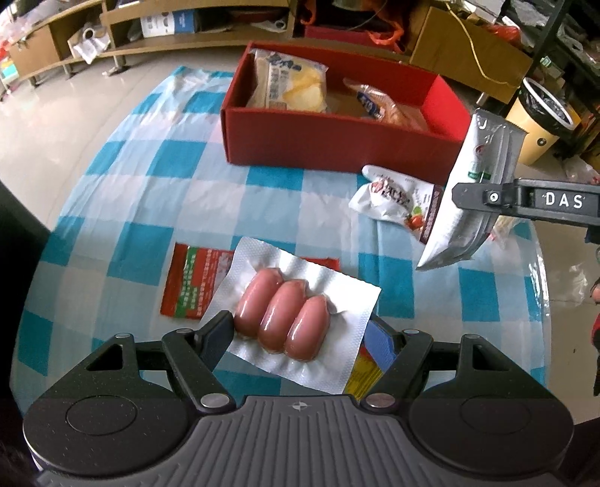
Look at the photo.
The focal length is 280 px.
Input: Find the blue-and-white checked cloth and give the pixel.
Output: (124, 210)
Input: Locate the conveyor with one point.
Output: This photo doesn't show any conveyor.
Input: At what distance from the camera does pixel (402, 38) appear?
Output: ~0.733 m
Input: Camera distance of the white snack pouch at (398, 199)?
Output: ~0.258 m
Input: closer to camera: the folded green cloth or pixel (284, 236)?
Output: I can't find the folded green cloth in this picture.
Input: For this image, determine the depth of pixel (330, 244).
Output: ~0.245 m
